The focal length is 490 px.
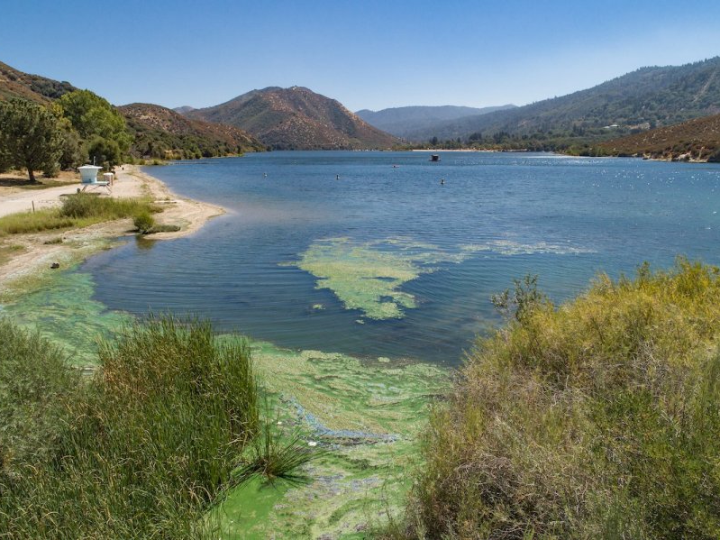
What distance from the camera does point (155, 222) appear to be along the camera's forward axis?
23.6m

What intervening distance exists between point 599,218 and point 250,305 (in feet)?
72.8

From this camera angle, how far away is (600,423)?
3.85 m

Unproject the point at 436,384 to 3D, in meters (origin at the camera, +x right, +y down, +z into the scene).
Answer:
(1.26, 1.89, 8.07)

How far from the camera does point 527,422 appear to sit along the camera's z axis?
419cm

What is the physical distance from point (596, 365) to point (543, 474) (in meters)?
2.10

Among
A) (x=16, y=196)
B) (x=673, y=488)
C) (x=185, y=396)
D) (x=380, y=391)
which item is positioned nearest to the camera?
(x=673, y=488)

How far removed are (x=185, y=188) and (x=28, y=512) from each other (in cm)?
4301

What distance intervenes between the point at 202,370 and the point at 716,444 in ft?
17.4

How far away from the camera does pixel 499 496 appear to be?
366 cm

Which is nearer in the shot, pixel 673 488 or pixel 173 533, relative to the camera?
pixel 673 488

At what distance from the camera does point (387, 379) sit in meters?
8.31

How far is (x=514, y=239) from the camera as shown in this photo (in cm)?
2150

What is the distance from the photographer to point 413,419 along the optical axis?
271 inches

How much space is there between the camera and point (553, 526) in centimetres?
319

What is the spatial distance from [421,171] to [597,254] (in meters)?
58.1

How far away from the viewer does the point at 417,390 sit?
25.7 ft

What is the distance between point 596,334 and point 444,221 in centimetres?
2133

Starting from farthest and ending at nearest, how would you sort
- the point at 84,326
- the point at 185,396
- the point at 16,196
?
the point at 16,196 → the point at 84,326 → the point at 185,396

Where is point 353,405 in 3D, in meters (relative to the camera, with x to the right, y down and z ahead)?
(-0.10, 2.05, 7.41)

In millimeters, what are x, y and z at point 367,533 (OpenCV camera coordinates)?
(65, 2400, 4448)

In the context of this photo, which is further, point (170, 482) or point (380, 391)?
point (380, 391)
